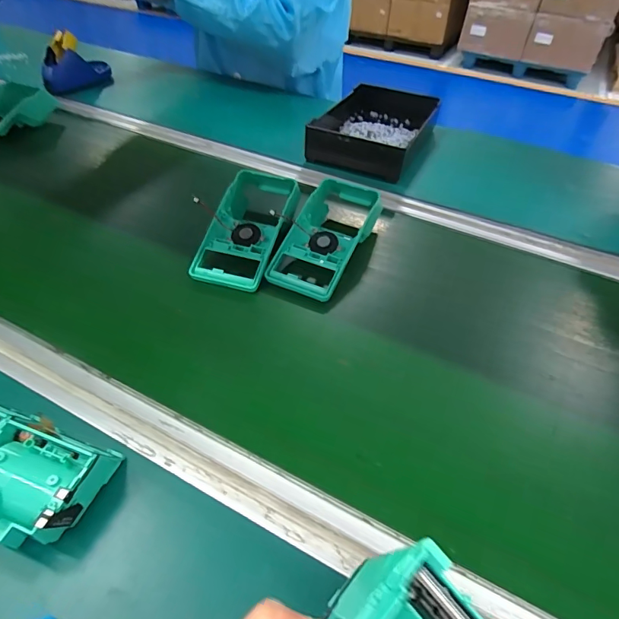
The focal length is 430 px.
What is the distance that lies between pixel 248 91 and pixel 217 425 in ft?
2.40

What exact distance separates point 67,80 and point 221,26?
12.54 inches

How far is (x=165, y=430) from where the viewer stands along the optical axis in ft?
1.13

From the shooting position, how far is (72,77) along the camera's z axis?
2.763 feet

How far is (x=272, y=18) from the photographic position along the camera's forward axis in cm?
81.8

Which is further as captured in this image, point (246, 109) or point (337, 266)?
point (246, 109)

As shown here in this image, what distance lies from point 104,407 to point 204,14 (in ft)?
2.67

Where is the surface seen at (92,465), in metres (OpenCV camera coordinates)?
(-0.145, 0.104, 0.287)

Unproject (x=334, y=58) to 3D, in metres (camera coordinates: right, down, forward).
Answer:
(0.058, -0.587, 1.006)

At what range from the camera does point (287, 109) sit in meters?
0.95

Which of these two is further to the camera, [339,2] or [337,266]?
[339,2]

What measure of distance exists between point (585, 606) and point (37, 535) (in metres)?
0.71

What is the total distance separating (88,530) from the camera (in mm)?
302

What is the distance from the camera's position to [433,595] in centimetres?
17.3

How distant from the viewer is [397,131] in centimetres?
77.0

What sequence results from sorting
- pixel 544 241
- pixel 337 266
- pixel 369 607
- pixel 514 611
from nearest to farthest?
pixel 369 607 < pixel 514 611 < pixel 337 266 < pixel 544 241

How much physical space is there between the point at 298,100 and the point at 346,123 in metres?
0.27

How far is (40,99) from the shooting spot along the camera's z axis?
2.438 feet

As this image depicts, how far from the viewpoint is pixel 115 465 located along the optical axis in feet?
1.04

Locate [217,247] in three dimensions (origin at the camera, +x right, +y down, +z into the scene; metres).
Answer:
(-0.107, -0.072, 0.498)

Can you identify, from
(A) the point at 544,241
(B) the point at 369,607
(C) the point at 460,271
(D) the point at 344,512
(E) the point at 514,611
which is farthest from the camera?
(C) the point at 460,271

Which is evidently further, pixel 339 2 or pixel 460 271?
pixel 339 2

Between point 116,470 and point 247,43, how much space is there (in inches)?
33.20
